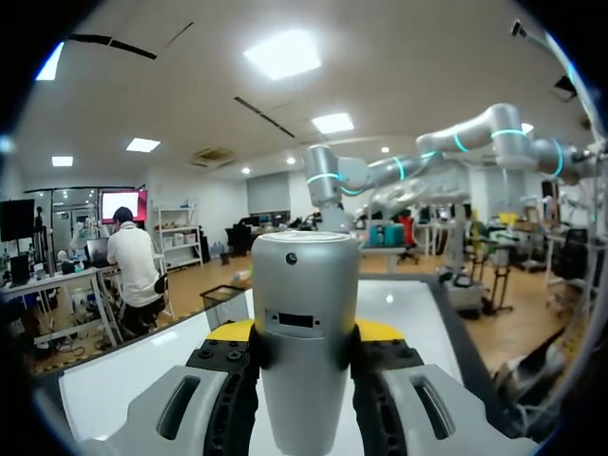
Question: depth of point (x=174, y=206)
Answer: 166.2 in.

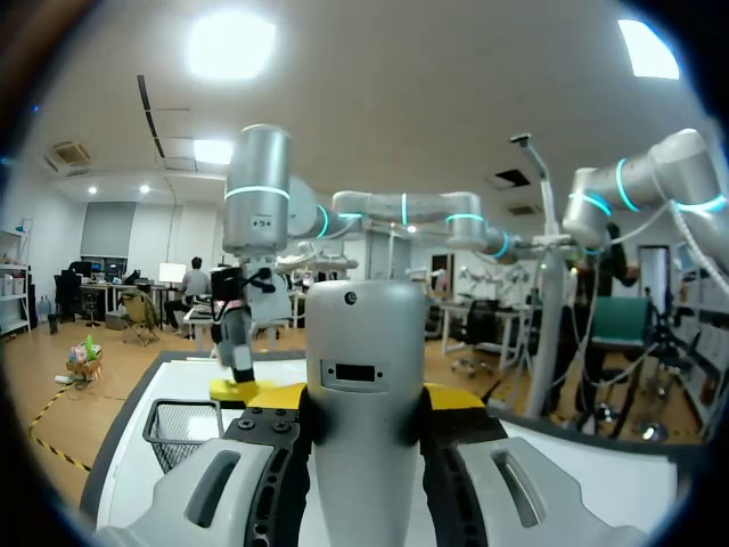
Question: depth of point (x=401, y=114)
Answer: 75.2 in.

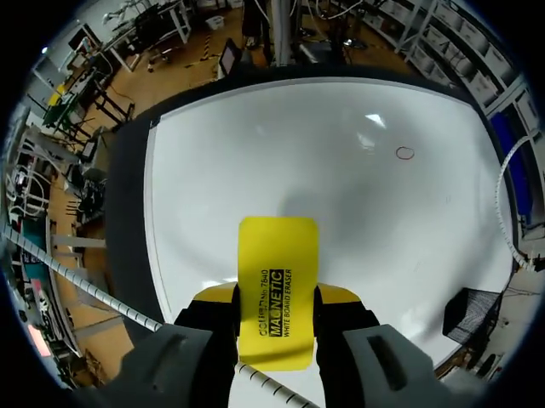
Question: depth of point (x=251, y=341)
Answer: 3.2 in.

